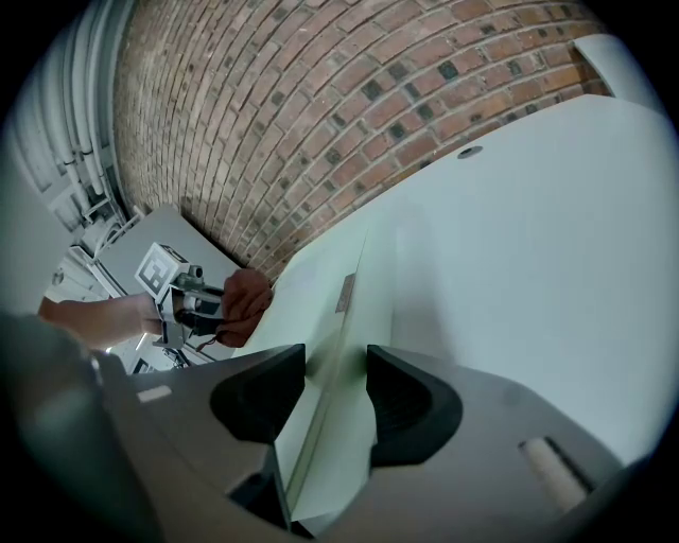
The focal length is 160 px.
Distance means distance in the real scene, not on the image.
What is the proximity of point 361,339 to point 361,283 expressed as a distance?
4.2 cm

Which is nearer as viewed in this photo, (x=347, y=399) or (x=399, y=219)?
(x=347, y=399)

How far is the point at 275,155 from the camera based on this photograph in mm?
430

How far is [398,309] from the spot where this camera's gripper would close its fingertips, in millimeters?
86

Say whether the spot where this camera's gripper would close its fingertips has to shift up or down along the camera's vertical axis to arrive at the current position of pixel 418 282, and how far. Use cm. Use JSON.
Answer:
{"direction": "up", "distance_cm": 3.9}

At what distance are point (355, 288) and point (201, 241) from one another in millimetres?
1004

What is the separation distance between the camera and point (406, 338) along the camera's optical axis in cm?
13.0

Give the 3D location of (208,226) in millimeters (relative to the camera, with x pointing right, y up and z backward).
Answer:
(-769, 253, -779)

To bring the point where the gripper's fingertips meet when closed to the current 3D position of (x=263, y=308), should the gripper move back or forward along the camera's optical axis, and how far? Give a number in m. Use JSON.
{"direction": "forward", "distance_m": 0.147}

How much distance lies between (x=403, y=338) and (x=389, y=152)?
0.44 metres

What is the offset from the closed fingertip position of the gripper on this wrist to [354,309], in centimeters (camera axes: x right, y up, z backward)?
(1.9, 2.4, -0.7)

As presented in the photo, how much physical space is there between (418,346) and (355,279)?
78 mm

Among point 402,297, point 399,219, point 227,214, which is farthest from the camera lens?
point 227,214

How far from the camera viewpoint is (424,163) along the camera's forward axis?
0.35m

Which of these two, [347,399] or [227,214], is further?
[227,214]

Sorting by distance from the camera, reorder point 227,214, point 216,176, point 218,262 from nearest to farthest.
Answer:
1. point 216,176
2. point 227,214
3. point 218,262

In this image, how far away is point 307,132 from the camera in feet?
1.19

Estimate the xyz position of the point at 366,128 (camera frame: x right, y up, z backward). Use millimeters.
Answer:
(70, 357, -328)

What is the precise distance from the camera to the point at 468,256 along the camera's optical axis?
5.21 inches

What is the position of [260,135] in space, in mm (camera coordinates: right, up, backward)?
(-245, 420, -386)

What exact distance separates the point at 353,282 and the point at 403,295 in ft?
0.24

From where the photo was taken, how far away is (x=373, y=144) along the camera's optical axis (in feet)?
1.16

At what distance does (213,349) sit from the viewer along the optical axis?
614 mm

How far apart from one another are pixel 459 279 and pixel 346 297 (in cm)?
10.6

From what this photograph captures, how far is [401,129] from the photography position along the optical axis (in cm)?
30.8

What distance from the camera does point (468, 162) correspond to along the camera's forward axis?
21.9 cm

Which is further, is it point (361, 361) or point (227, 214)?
point (227, 214)
